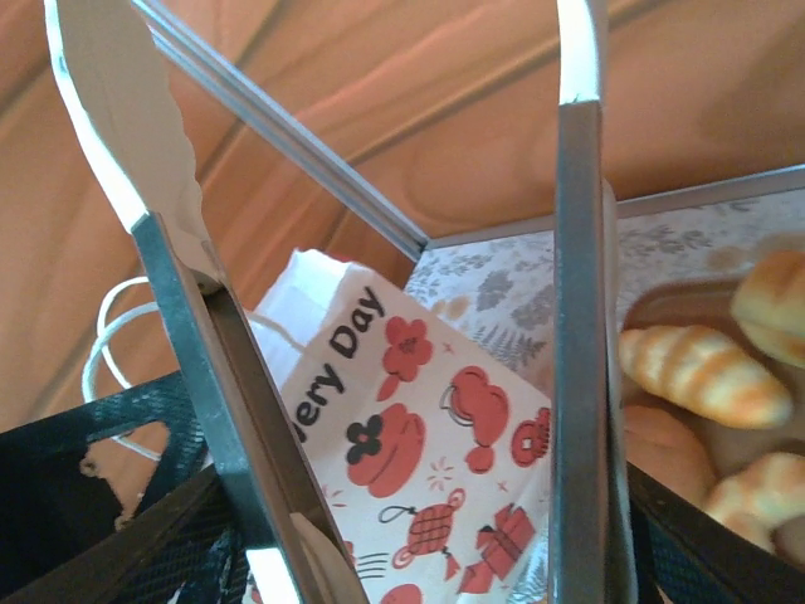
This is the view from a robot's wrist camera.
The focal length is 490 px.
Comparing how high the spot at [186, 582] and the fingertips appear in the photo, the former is lower.
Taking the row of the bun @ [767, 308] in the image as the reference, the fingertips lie below it.
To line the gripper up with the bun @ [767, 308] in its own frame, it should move 21.6 centimetres to the right and 6.1 centimetres down.
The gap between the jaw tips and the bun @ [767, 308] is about 29.4 centimetres.
